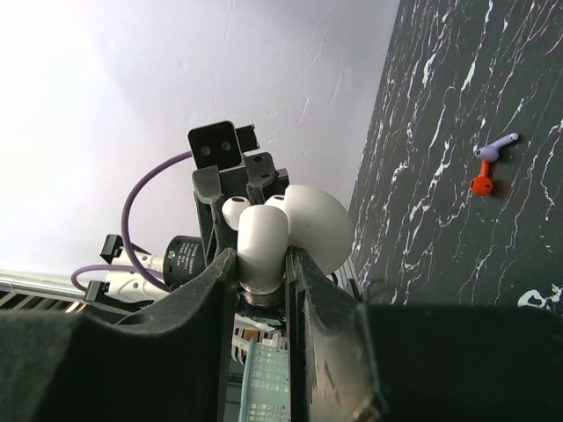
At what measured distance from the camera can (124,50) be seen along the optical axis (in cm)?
72.6

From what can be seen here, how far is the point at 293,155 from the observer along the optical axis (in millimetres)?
790

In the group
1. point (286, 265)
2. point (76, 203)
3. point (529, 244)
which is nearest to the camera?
point (286, 265)

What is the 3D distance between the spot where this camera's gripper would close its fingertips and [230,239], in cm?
4.0

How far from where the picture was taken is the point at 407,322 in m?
0.034

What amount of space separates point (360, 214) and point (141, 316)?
2.102 feet

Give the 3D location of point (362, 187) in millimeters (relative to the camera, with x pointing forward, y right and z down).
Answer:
(698, 163, -54)

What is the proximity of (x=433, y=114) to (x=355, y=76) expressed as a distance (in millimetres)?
354

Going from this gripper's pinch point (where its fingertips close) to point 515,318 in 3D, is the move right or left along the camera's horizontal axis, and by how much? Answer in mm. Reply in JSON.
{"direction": "right", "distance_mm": 31}

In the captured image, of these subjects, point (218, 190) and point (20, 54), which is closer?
point (218, 190)

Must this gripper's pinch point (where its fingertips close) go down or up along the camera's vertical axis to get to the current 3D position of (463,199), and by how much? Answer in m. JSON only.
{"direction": "up", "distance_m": 0.031}

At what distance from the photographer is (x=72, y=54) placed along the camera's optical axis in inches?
28.85

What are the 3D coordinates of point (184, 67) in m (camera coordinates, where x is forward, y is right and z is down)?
(0.733, -0.208, -0.313)

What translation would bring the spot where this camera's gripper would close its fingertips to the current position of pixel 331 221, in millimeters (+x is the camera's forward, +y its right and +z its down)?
(-1, 29, -14)

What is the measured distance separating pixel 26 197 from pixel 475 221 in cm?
98.9

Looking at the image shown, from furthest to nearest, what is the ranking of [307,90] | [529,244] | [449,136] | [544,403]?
1. [307,90]
2. [449,136]
3. [529,244]
4. [544,403]

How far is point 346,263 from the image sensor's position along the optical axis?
0.746 m

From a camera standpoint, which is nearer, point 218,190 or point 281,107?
point 218,190

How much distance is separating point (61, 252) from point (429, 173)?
3.061ft

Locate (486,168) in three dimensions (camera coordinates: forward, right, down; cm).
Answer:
(28.0, 16.7, -3.7)

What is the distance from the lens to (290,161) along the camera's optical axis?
796 mm

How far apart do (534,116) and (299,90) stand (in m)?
0.553

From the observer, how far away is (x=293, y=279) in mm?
109

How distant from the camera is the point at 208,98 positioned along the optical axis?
2.473ft

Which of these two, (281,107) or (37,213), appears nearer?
(281,107)

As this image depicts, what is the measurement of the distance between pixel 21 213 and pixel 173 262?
789 mm

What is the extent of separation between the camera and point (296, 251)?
0.134 meters
